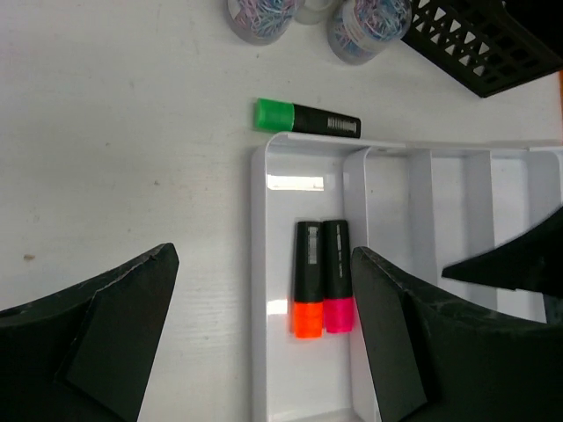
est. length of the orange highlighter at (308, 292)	10.4 centimeters
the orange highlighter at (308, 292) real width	2.4 centimeters
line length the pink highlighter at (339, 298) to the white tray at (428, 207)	13.2 centimeters
